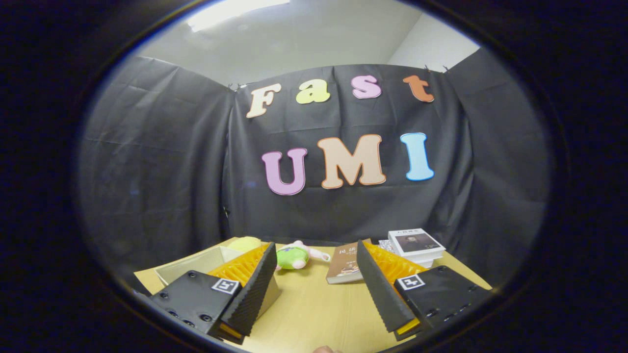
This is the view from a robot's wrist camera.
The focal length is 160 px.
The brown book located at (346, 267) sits 468 mm from the camera.
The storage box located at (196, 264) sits 302 mm from the camera.
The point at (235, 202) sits 1047 mm from the camera.
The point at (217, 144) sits 1015 mm from the camera.
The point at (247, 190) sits 1062 mm from the camera.
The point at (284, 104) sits 1029 mm from the camera.
